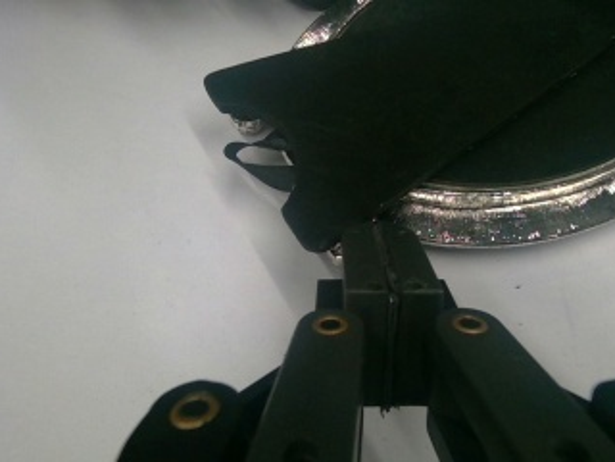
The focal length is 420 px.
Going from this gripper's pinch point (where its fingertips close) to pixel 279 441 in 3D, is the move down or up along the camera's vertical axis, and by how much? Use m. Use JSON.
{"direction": "down", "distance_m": 0.017}

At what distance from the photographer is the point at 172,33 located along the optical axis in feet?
0.539

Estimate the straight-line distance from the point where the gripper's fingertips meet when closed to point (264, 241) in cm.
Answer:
3.1

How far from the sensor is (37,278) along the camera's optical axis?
4.70 inches

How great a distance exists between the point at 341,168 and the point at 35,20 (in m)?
0.151

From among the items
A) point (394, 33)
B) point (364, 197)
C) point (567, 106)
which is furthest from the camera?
point (394, 33)

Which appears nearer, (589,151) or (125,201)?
(589,151)

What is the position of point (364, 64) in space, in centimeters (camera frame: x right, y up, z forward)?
(1.8, 5.1, 12.7)

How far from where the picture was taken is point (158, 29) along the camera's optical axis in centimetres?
16.6

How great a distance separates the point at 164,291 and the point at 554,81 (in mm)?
129

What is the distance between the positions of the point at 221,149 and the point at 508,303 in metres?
0.097

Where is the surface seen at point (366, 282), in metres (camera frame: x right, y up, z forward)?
(0.011, -0.009, 0.075)

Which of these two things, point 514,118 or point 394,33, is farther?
point 394,33

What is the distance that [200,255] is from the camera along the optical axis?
120 millimetres

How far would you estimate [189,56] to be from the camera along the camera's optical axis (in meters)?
0.158

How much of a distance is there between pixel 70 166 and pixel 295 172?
8.1cm

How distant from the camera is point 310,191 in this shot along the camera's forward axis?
97mm

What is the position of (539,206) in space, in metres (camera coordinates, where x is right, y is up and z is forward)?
(0.055, 0.006, 0.095)

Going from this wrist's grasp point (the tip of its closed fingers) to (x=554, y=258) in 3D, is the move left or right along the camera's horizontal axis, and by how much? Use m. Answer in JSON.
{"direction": "right", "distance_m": 0.052}

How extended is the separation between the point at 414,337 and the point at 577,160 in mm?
68

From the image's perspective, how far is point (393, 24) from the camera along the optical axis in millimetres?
148

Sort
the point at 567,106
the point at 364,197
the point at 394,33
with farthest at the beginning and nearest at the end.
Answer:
the point at 394,33
the point at 567,106
the point at 364,197

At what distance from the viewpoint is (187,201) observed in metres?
0.129

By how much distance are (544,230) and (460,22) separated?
89mm

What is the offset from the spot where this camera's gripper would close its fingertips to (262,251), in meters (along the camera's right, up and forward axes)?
(-0.030, 0.001, 0.008)

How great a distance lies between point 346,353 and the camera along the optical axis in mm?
61
